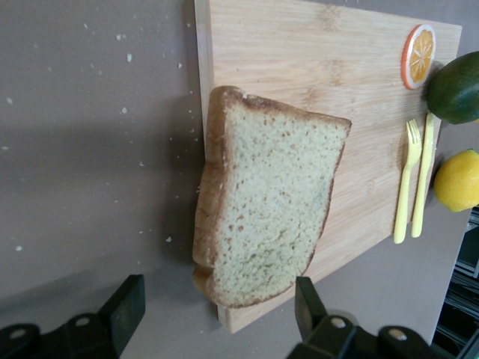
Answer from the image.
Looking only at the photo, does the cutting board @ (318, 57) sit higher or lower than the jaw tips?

higher

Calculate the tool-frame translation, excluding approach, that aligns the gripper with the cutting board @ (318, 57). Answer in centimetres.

right by 6.7 cm, up by 14.2 cm

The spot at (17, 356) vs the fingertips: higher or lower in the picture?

lower

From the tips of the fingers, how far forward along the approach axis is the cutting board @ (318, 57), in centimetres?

5.9 cm

